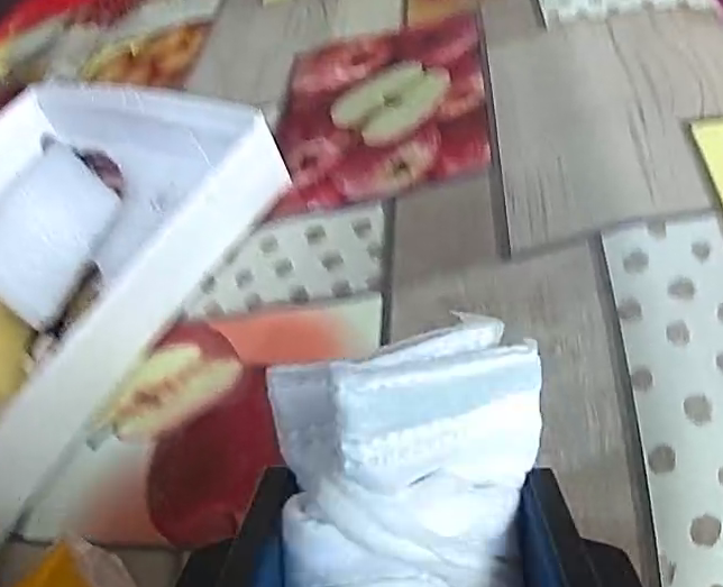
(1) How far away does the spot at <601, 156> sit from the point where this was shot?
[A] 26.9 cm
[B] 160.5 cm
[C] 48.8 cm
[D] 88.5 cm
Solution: [A]
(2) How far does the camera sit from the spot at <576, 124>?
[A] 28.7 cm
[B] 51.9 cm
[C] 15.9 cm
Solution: [A]
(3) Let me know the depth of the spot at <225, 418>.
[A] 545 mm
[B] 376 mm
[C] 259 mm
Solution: [C]
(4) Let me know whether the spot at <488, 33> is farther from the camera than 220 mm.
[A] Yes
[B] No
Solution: [A]
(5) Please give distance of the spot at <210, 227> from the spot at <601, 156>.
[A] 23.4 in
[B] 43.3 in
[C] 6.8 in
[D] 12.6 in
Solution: [C]
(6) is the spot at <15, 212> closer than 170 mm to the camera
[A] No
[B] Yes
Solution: [A]
